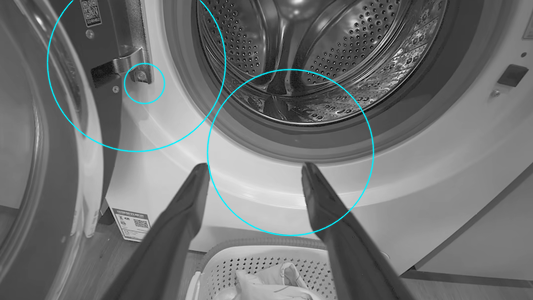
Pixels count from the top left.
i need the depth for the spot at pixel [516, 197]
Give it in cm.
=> The spot at pixel [516, 197] lies at roughly 34.9 cm from the camera.
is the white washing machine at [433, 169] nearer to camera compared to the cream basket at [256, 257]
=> yes
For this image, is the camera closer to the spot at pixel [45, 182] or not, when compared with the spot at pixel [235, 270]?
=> yes
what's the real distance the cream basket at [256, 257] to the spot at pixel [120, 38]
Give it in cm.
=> The segment joining the cream basket at [256, 257] and the spot at pixel [120, 38] has a length of 39.8 cm.
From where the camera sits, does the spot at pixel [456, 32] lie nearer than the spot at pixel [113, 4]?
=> no
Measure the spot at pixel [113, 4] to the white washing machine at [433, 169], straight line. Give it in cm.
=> distance from the spot at pixel [113, 4] to the white washing machine at [433, 169] is roughly 41.5 cm
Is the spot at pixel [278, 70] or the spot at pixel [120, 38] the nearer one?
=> Of the two, the spot at pixel [278, 70] and the spot at pixel [120, 38], the one nearest the camera is the spot at pixel [120, 38].
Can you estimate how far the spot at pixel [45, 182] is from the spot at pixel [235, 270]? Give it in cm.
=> Straight-line distance, the spot at pixel [235, 270] to the spot at pixel [45, 182]: 34.6 cm.
